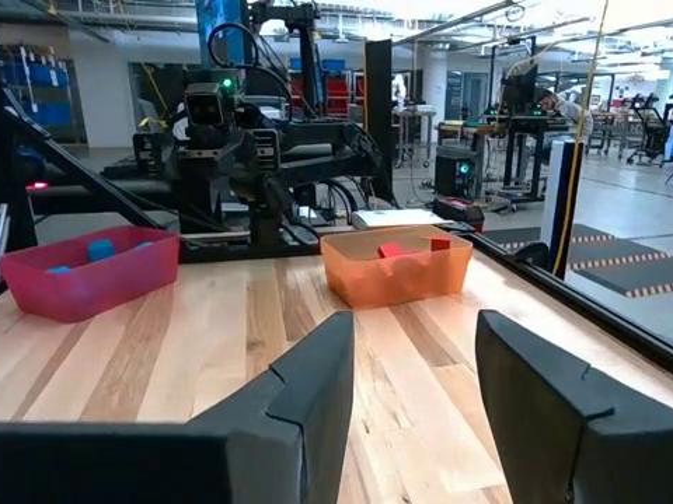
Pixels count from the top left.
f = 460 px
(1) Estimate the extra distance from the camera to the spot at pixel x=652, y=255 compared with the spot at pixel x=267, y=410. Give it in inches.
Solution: 131.3
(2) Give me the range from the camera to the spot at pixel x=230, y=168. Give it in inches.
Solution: 22.8
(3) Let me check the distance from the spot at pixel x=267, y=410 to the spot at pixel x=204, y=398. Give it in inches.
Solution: 14.1
